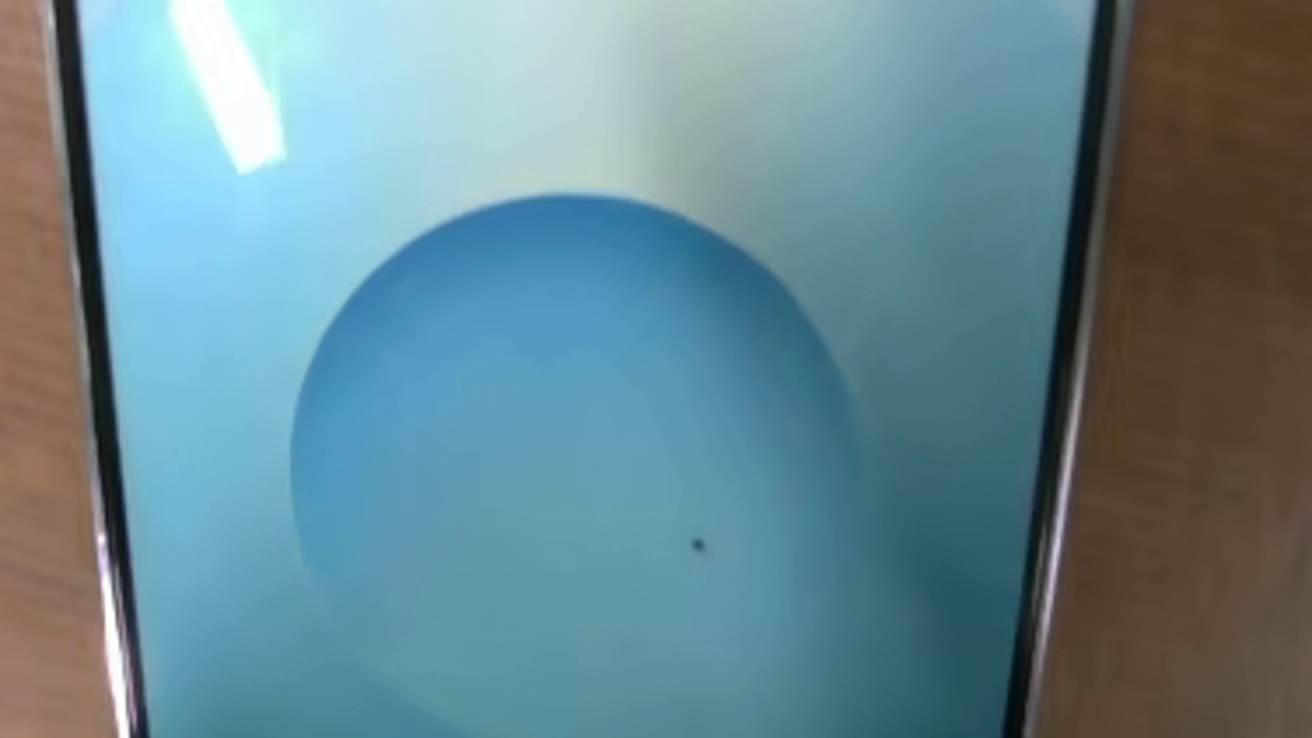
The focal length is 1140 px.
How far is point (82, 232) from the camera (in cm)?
7.3
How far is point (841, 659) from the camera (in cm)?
7.9
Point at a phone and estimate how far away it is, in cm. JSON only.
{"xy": [586, 134], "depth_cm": 7.0}
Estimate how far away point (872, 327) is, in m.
0.074
